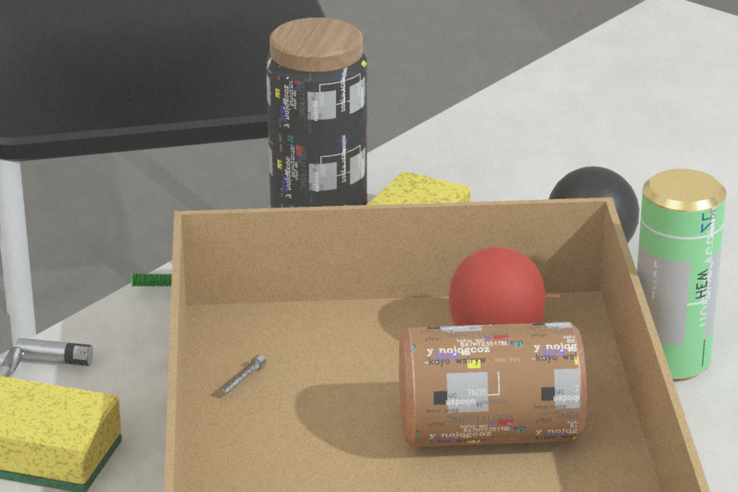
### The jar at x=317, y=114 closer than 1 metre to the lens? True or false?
False.

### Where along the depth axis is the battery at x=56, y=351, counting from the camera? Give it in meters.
The camera is 1.42 metres from the battery at x=56, y=351.

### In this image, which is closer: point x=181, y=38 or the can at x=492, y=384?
The can at x=492, y=384 is nearer the lens.

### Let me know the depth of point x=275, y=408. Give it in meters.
It's roughly 1.38 metres from the lens.

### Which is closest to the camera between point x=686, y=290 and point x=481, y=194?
Point x=686, y=290 is closer to the camera.

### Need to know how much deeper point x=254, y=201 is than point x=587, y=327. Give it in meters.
I'd say 1.73 metres.

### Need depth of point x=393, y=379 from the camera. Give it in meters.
Estimated at 1.41 metres.

